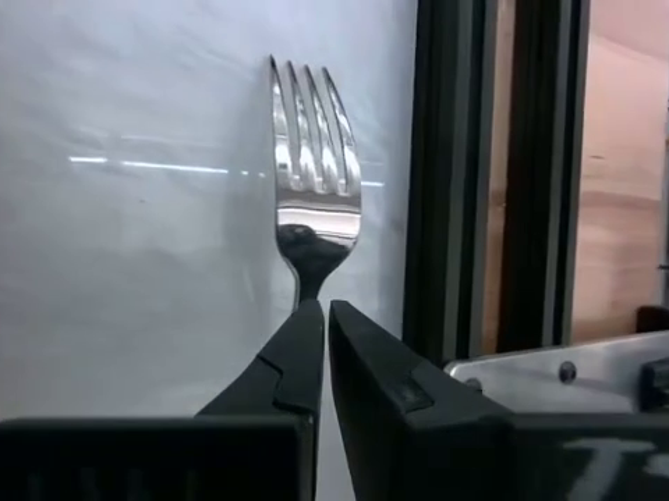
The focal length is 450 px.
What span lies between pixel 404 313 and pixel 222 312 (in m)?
0.080

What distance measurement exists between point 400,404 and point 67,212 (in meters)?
0.105

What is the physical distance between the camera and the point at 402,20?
184 millimetres

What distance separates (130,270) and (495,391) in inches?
5.94

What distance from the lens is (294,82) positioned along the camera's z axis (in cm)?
15.3

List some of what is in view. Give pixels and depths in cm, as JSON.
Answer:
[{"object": "fork", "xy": [315, 195], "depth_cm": 13.8}]

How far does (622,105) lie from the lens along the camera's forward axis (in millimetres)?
276

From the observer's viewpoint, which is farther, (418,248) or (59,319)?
(418,248)

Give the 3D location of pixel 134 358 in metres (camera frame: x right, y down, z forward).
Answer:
(-0.060, 0.032, 0.131)

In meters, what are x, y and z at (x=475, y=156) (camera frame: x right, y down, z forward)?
(0.056, -0.038, 0.189)

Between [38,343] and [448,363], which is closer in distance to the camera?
[38,343]

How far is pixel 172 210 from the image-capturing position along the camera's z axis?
13.6cm

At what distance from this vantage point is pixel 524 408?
0.673 feet

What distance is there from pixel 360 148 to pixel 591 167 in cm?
15.5

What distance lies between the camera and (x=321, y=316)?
0.312 feet

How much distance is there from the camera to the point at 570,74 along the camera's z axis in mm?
225

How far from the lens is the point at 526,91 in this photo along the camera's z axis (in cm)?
22.0
